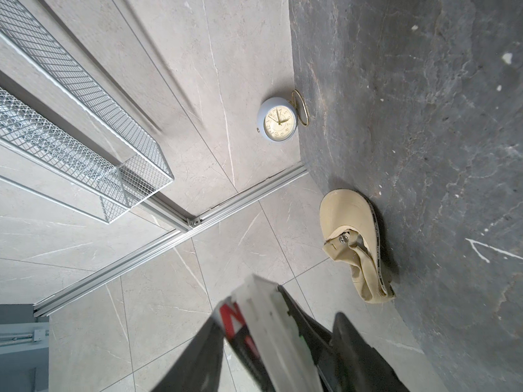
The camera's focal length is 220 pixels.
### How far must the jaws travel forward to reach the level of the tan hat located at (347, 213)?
approx. 0.318 metres

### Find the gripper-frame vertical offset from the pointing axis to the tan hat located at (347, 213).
0.140 metres down

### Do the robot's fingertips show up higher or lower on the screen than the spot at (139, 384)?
higher

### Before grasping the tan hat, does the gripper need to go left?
nope

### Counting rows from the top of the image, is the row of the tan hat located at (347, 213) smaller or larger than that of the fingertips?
smaller

